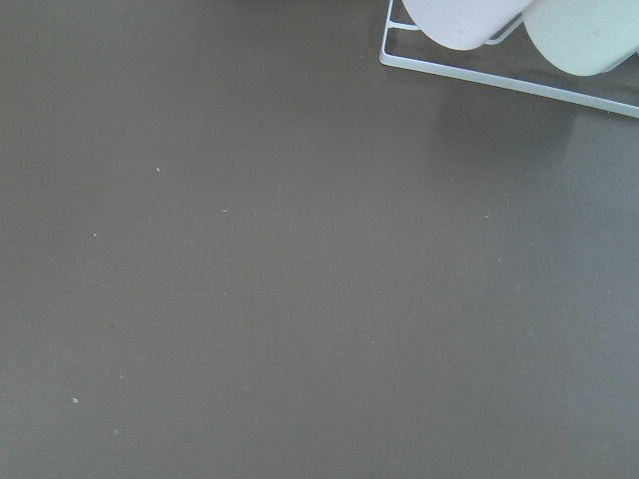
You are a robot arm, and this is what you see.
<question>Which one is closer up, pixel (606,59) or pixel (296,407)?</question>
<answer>Pixel (606,59)</answer>
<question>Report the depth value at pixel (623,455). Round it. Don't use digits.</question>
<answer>Thirty-five centimetres</answer>
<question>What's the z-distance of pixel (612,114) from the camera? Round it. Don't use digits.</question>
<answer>Thirty-six centimetres</answer>
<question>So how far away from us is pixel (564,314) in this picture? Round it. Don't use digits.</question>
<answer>Thirty-five centimetres</answer>
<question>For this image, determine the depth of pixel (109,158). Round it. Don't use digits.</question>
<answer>Thirty-five centimetres</answer>
